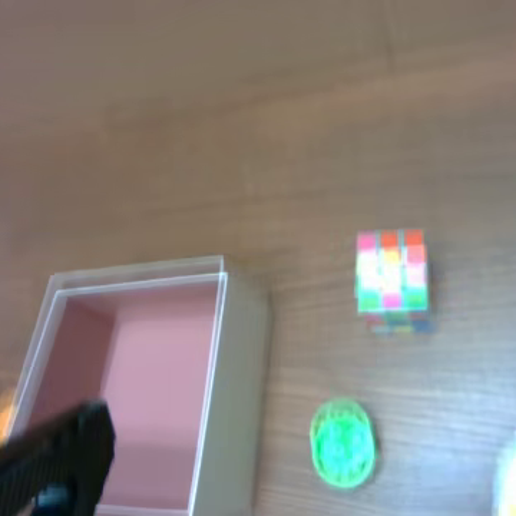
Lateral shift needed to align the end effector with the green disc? right: 1.0 cm
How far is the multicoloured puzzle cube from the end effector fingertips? approximately 28.7 cm
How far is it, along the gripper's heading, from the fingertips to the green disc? approximately 21.2 cm
